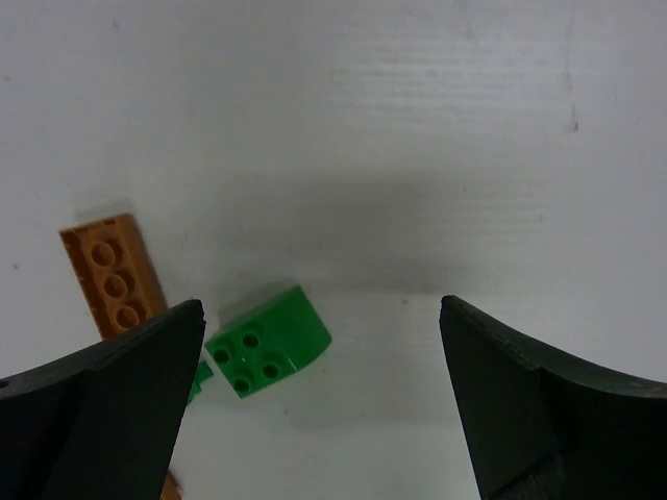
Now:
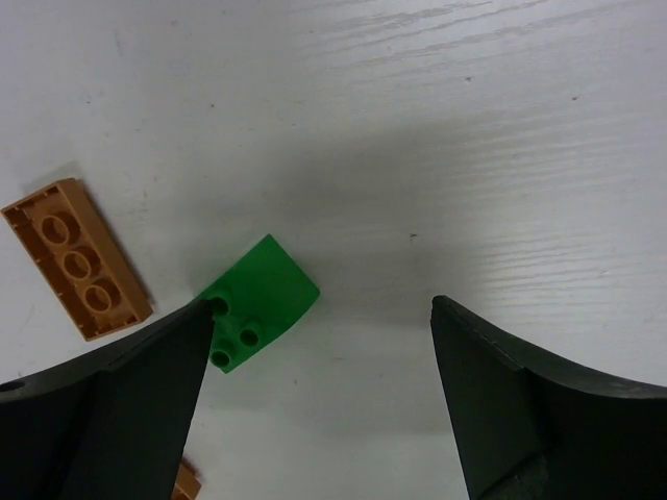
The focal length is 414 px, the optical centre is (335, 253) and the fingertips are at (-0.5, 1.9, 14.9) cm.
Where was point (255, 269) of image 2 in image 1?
[274, 306]
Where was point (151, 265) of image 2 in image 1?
[178, 293]
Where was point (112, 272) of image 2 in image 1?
[145, 296]
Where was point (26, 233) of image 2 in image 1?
[76, 254]
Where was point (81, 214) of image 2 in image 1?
[129, 244]
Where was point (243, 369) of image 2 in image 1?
[260, 396]
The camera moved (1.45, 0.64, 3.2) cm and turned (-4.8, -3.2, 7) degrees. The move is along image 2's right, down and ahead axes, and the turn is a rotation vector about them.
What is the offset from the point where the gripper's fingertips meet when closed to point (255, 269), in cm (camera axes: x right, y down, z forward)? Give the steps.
In image 1: (274, 306)
Lens distortion: small
Corrected for the turn = (274, 306) rotated by (4.8, 3.2, -7) degrees = (302, 276)
Disparity in x = 302 - 255 = 47 px
Pixels from centre = 302 - 335 = -33 px
Depth = (focal length * move right - pixels from centre * move ahead) / disparity = (414 * 1.45 - (-33) * 3.2) / 47 = (600.3 - (-105.6)) / 47 = 705.9 / 47 = 15.0 cm
Right of the camera = (x - centre x) * depth / focal length = (255 - 335) * 15.0 / 414 = -2.9 cm
Down from the camera = (y - centre y) * depth / focal length = (269 - 253) * 15.0 / 414 = 0.6 cm
Offset = (right, down, depth) - fingertips = (-2.9, 0.6, 15.0) - (-0.5, 1.9, 14.9) = (-2.4, -1.3, 0.1) cm
Between the fingers? maybe
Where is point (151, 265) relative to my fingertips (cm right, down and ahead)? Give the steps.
In image 1: (178, 293)
Lens distortion: small
Corrected for the turn = (178, 293) rotated by (4.8, 3.2, -7) degrees = (209, 275)
Disparity in x = 209 - 151 = 58 px
Pixels from centre = 209 - 335 = -126 px
Depth = (focal length * move right - pixels from centre * move ahead) / disparity = (414 * 1.45 - (-126) * 3.2) / 58 = (600.3 - (-403.2)) / 58 = 1003.5 / 58 = 17.3 cm
Right of the camera = (x - centre x) * depth / focal length = (151 - 335) * 17.3 / 414 = -7.7 cm
Down from the camera = (y - centre y) * depth / focal length = (265 - 253) * 17.3 / 414 = 0.5 cm
Offset = (right, down, depth) - fingertips = (-7.7, 0.5, 17.3) - (-0.5, 1.9, 14.9) = (-7.2, -1.4, 2.4) cm
Between the fingers? no
